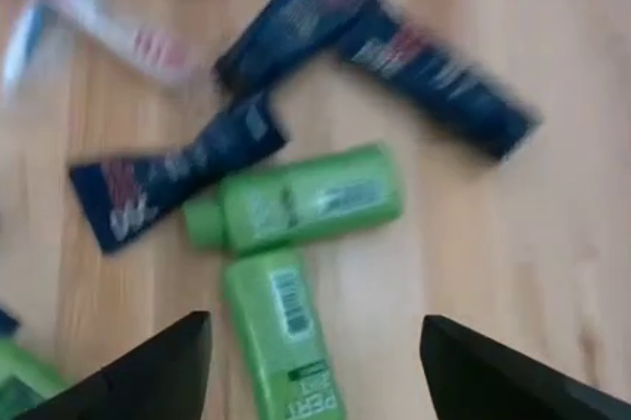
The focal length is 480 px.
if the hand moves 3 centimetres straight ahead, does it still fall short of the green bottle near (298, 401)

Yes

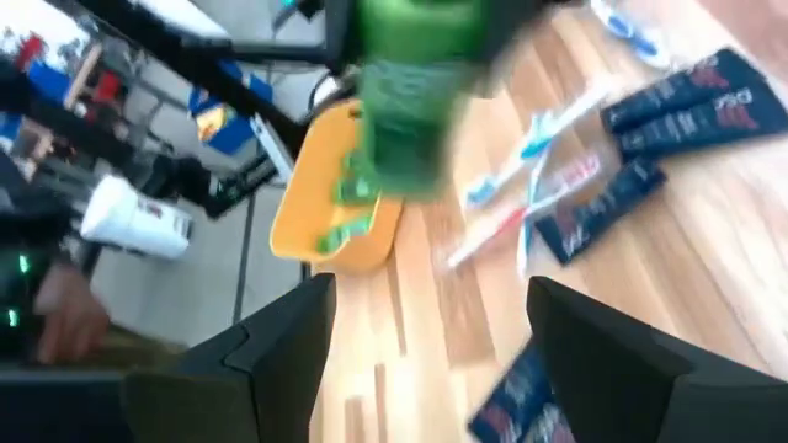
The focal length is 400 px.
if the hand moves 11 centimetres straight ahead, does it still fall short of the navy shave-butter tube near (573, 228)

Yes

